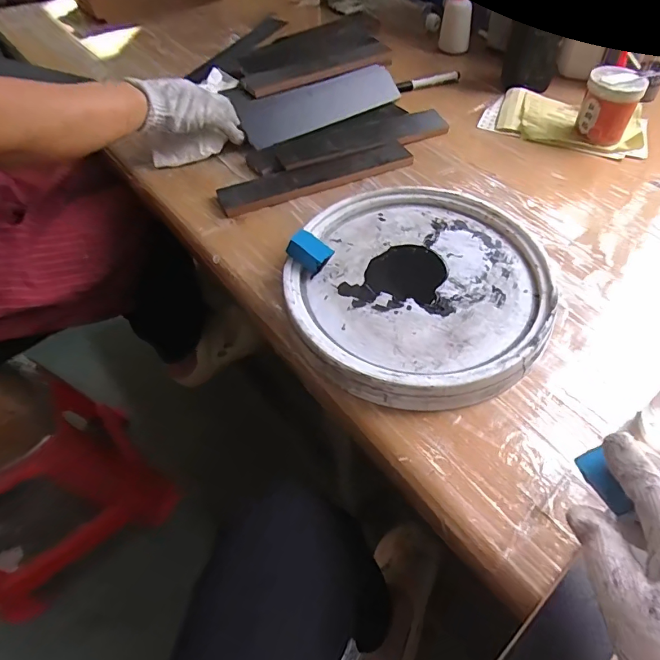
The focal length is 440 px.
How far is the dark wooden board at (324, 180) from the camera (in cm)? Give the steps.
Edges: (219, 204), (407, 149)
True size ≈ 28.0 cm
Size in pixels = √((407 - 219)² + (204 - 149)²) = 196 px
Distance = focal length × true size / size in pixels = 440 × 28.0 / 196 = 62.9 cm
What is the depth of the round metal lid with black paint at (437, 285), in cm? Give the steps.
Edges: (282, 296), (558, 296)
True size ≈ 30.8 cm
Size in pixels = 558 - 282 = 276 px
Distance = focal length × true size / size in pixels = 440 × 30.8 / 276 = 49.1 cm
